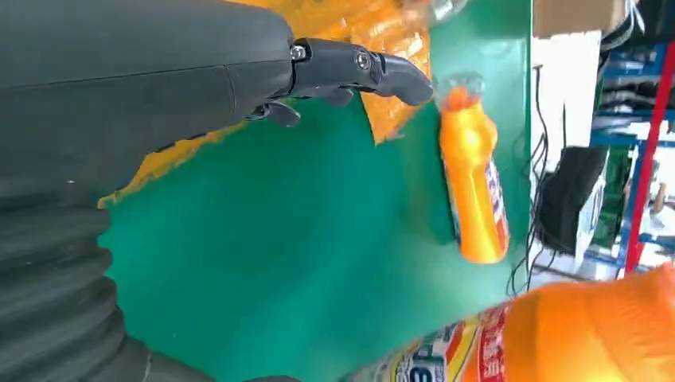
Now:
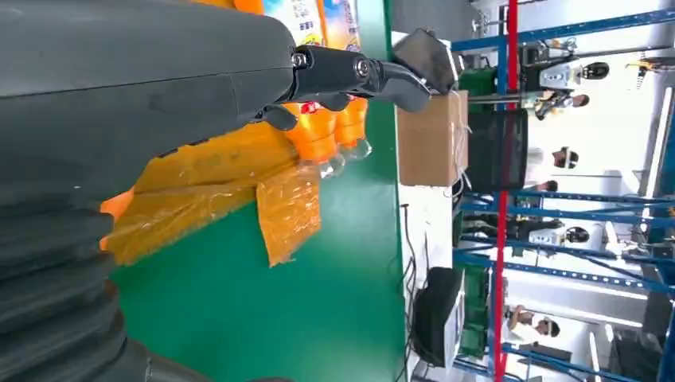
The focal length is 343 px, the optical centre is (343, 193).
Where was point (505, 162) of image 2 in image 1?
out of view
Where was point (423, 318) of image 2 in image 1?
[552, 205]
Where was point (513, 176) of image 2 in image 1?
out of view
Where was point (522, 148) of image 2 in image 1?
out of view
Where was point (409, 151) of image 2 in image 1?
out of view
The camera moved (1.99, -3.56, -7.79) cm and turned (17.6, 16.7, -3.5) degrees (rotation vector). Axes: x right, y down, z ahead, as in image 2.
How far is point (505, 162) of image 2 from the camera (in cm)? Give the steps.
In image 1: out of view, so can't triangulate
Depth by eye ≈ 194.4 cm
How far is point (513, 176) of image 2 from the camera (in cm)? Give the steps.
In image 1: out of view, so can't triangulate
Depth by eye ≈ 194.5 cm
